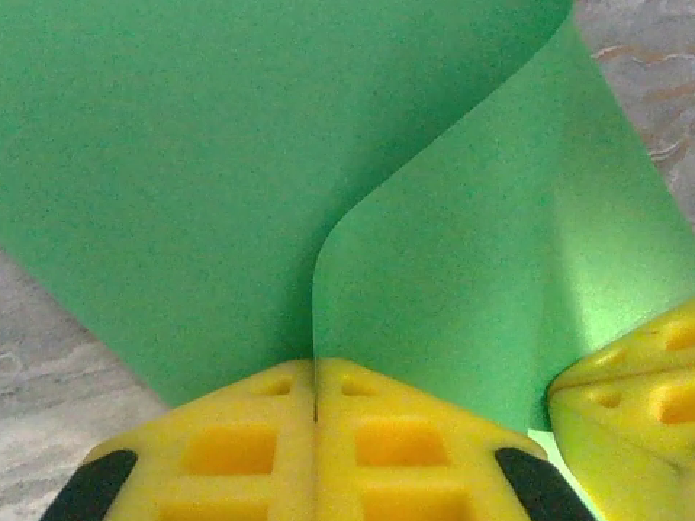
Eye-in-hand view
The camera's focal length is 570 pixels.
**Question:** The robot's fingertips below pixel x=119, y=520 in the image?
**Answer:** No.

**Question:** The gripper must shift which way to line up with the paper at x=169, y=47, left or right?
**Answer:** Horizontally, the paper at x=169, y=47 is offset from the gripper to the left.

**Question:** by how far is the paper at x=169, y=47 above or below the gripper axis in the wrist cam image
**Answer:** On the wrist cam picture, the paper at x=169, y=47 is away from where the fingers aim, vertically, by 53 mm up.

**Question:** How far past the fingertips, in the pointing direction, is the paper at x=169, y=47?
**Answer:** Only counting the approach direction, the paper at x=169, y=47 is forward of the fingertip plane by 14 mm.

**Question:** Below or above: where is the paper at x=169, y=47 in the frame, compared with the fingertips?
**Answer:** The paper at x=169, y=47 appears above the fingertips in the frame.

